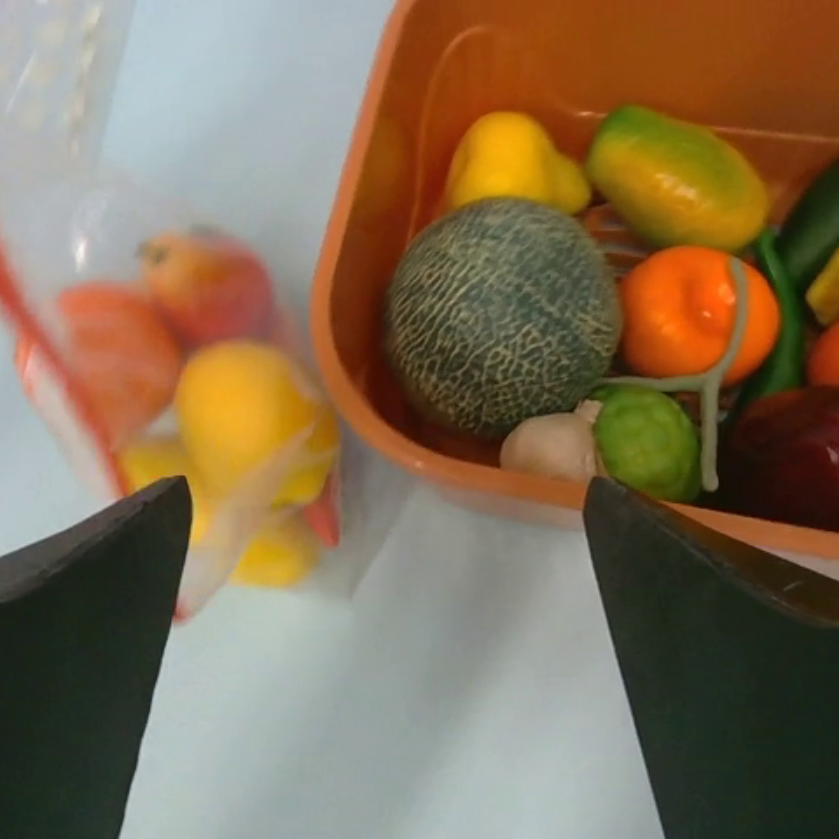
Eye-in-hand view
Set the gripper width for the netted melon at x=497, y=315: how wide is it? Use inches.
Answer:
4.5
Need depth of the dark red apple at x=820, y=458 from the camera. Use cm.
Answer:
27.7
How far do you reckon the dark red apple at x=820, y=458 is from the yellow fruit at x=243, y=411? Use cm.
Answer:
24.2
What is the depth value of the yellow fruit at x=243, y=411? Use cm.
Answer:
29.9
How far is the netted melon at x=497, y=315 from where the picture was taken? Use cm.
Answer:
30.5
